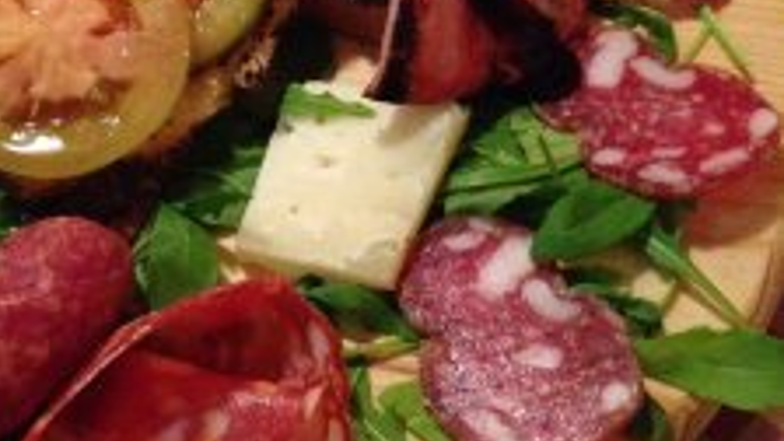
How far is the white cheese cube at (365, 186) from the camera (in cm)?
39.1
